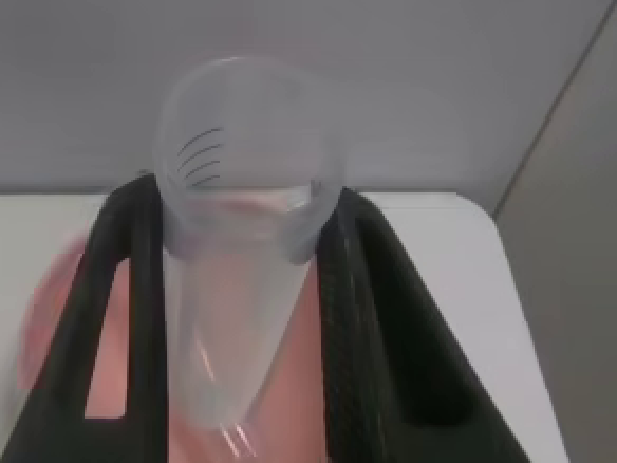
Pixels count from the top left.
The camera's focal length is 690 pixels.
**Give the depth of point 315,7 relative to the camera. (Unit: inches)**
~12.5 in

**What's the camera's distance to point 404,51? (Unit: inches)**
~13.6 in

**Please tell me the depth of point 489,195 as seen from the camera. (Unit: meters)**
~0.446 m

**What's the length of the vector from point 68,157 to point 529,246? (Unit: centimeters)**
~31.1 cm

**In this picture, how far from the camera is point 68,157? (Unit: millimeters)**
~378 mm

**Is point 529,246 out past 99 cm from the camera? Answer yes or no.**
no

